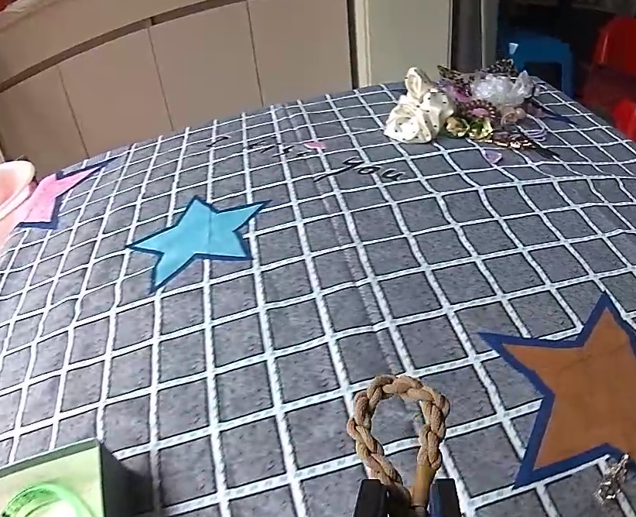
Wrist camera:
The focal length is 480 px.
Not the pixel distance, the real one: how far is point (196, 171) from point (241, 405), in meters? roughly 0.317 m
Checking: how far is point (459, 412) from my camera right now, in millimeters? roughly 235 mm
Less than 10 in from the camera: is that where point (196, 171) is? no
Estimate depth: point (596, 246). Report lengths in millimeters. roughly 330 mm
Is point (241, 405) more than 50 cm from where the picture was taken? no
